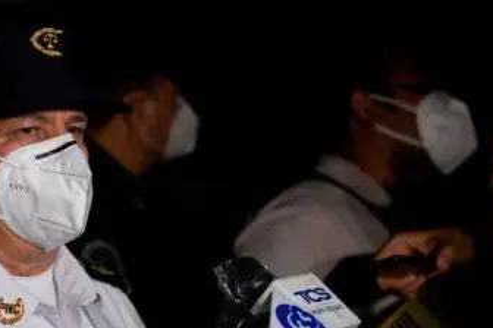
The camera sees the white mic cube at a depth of 4 ft.
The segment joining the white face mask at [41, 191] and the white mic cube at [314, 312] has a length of 1 ft.
